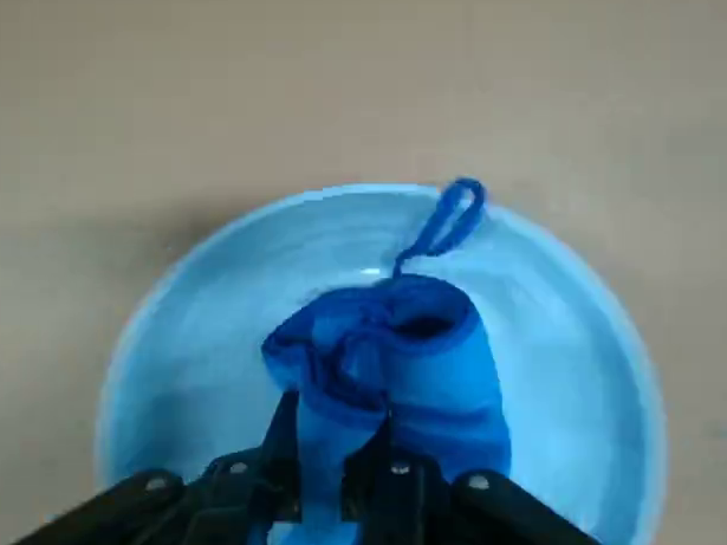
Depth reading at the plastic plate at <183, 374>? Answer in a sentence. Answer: Along the camera's viewing axis, the plastic plate at <183, 374> is 17.2 cm out.
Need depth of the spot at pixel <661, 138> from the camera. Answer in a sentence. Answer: The z-distance from the camera to the spot at pixel <661, 138> is 17.2 cm.
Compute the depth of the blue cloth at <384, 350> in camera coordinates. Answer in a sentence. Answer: The estimated depth of the blue cloth at <384, 350> from the camera is 13.4 cm.
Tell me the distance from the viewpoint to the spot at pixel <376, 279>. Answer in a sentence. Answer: The depth at the spot at pixel <376, 279> is 17.2 cm.
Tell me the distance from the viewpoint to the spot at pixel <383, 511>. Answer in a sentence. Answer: The z-distance from the camera to the spot at pixel <383, 511> is 8.4 cm.
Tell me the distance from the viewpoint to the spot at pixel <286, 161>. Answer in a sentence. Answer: The distance from the camera to the spot at pixel <286, 161> is 17.5 cm.
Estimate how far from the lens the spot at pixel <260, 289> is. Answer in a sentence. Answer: The depth of the spot at pixel <260, 289> is 17.0 cm.
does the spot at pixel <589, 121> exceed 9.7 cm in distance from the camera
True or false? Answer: True
